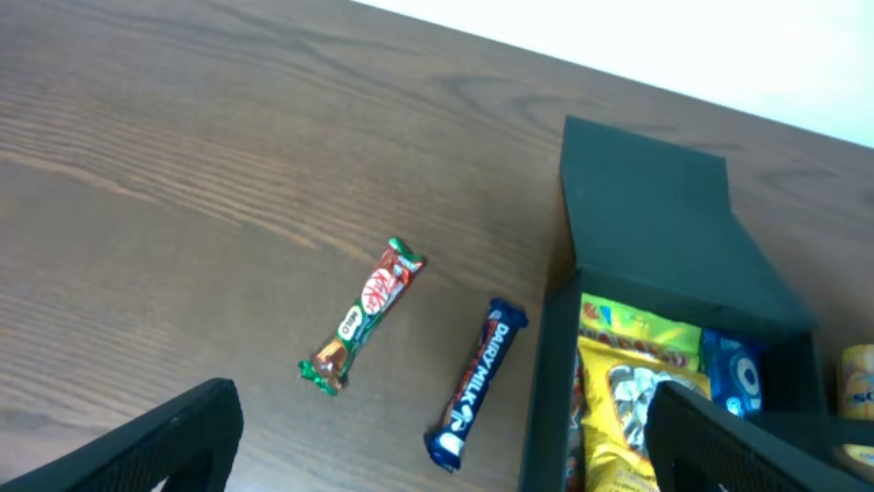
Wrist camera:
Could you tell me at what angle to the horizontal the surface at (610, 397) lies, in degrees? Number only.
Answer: 8
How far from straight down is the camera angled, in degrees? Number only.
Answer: 27
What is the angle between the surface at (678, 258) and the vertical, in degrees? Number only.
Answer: 60
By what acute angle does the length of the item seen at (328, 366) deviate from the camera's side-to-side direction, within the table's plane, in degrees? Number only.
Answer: 60
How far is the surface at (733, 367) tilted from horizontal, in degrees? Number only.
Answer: 14
